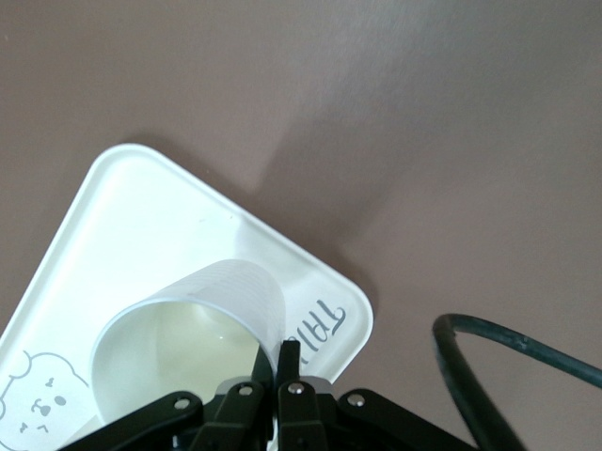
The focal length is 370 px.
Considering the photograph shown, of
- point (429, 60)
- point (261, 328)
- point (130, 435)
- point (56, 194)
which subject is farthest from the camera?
point (56, 194)

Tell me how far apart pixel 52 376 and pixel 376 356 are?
256 mm

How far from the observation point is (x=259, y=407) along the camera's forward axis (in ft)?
0.359

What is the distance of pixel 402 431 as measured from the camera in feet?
0.310

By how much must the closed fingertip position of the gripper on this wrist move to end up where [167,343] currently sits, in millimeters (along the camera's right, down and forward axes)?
(-54, -4, 9)

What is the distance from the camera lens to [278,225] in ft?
0.830

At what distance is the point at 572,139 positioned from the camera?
229mm

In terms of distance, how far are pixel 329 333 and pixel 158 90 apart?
0.669 ft

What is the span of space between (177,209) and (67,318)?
0.126m

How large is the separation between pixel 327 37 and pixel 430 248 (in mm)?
153

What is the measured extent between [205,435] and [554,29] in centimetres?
27.6

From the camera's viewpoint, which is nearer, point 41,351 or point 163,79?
point 163,79

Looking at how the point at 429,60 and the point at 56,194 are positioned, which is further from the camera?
the point at 56,194

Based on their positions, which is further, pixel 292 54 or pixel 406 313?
pixel 406 313

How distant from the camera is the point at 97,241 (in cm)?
25.8

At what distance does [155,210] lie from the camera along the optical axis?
252mm

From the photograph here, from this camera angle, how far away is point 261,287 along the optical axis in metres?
0.196

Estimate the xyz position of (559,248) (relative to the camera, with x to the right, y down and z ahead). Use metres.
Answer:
(0.173, 0.015, 0.244)

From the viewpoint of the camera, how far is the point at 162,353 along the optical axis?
0.167m

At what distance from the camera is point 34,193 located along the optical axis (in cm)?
25.8

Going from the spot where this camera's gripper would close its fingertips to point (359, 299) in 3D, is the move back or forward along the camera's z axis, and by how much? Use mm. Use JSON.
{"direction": "forward", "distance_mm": 91}

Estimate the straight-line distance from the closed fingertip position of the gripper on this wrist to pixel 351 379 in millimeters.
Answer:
132

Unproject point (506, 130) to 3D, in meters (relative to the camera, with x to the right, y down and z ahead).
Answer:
(0.130, -0.062, 0.230)

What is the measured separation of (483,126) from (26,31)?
0.988ft

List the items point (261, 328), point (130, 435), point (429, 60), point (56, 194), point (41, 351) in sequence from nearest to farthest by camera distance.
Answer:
point (130, 435) → point (261, 328) → point (429, 60) → point (56, 194) → point (41, 351)

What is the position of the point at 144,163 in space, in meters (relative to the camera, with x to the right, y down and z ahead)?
(-0.107, -0.042, 0.244)

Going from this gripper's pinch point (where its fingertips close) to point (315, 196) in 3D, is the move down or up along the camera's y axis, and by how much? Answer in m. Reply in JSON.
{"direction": "up", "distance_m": 0.080}
